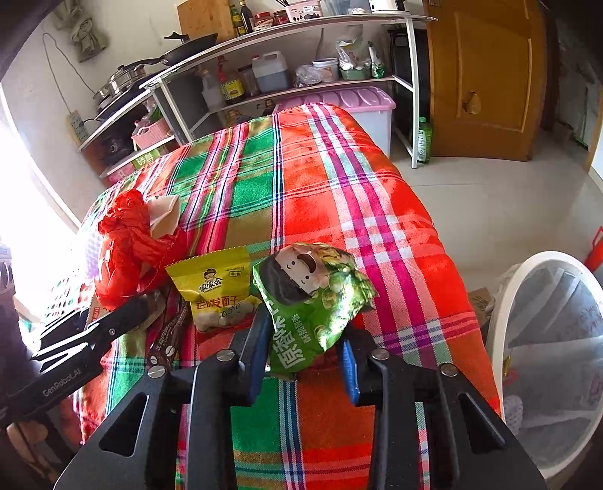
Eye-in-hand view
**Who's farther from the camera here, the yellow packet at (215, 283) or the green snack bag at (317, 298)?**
The yellow packet.

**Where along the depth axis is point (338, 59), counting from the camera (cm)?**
86.6 centimetres.

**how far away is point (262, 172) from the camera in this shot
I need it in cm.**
23.5 centimetres.

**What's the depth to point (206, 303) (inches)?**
5.1 inches.

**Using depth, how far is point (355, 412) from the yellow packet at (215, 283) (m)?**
0.105 metres.

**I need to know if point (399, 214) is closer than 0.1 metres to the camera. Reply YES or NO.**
NO.

